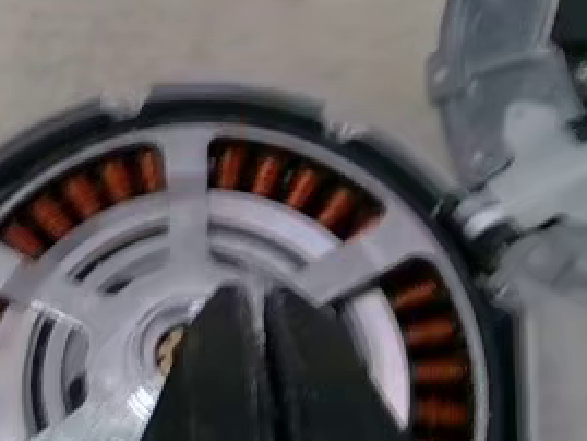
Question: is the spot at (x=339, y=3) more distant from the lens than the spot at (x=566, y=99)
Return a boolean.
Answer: True

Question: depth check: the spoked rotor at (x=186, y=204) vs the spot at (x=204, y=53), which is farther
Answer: The spot at (x=204, y=53).

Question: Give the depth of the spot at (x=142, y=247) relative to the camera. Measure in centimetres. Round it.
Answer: 12 cm.

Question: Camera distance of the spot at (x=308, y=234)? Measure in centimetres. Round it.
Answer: 13 cm.

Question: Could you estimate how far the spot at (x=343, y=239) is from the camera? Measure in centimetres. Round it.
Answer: 13 cm.

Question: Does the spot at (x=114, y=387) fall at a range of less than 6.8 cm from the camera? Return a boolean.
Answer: False

